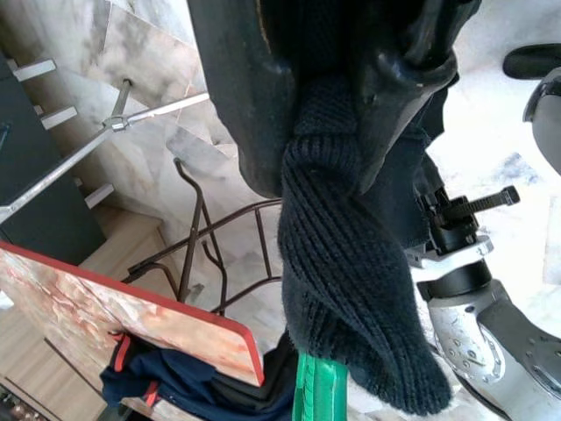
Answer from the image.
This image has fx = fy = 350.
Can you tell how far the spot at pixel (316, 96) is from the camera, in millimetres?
61 millimetres
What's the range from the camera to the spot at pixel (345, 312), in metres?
0.056 metres
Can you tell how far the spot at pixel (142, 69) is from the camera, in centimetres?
118.1 centimetres
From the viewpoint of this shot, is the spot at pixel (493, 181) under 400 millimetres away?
no
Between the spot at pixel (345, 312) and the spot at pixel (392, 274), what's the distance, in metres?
0.010 metres
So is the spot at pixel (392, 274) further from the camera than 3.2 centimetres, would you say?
yes
